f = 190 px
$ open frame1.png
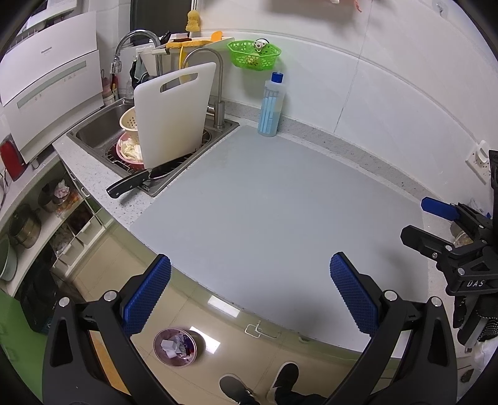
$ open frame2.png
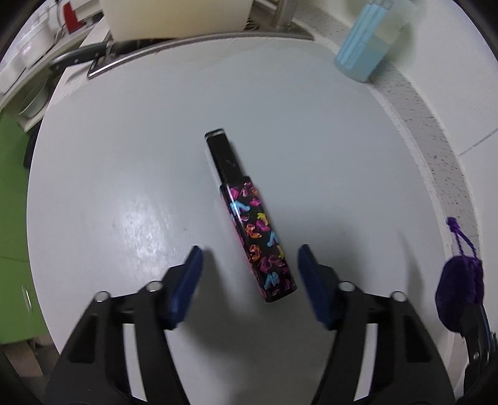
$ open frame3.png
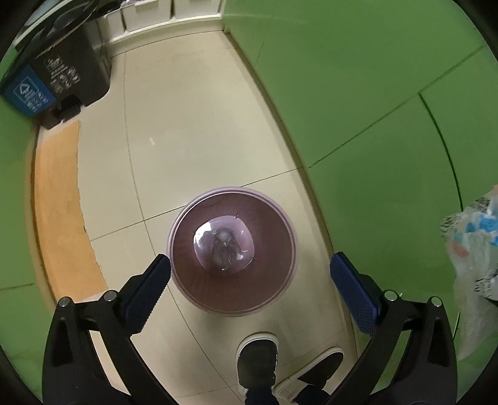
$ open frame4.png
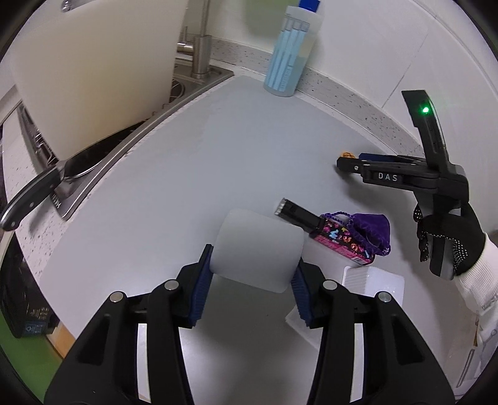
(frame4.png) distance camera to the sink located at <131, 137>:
20.9 centimetres
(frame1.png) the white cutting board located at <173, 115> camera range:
38.9 centimetres
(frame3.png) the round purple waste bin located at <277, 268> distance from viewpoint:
34.2 centimetres
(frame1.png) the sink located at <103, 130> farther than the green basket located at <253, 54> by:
33.3 centimetres
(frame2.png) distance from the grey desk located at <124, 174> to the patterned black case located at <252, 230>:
11.6 centimetres
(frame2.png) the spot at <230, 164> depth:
13.0 centimetres
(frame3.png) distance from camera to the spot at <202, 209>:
34.3 centimetres
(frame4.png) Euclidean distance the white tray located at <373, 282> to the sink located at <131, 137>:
33.0 centimetres
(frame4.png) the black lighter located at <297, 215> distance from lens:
18.7 centimetres
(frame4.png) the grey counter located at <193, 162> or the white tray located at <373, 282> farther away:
The grey counter
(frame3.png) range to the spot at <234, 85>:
57.6 centimetres
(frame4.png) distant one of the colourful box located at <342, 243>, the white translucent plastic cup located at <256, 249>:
The colourful box
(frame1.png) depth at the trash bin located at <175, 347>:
69.2 centimetres
